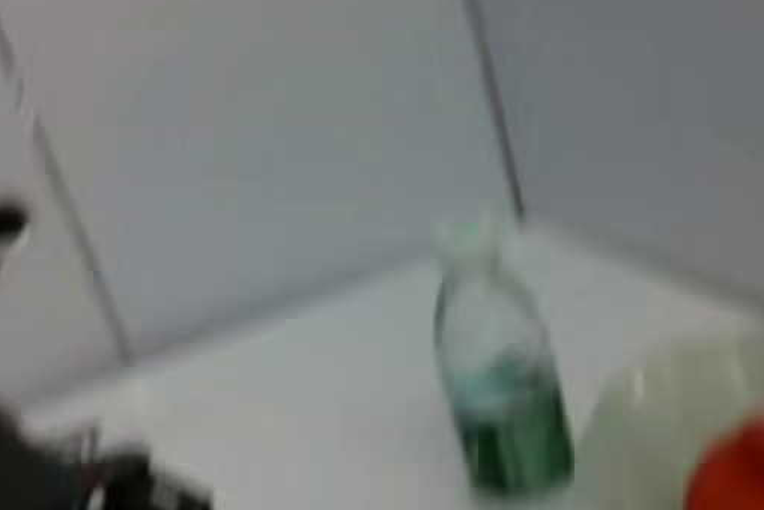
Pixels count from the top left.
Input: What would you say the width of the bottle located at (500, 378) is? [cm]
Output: 5.8 cm
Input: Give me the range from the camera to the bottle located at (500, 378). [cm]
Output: 44.9 cm
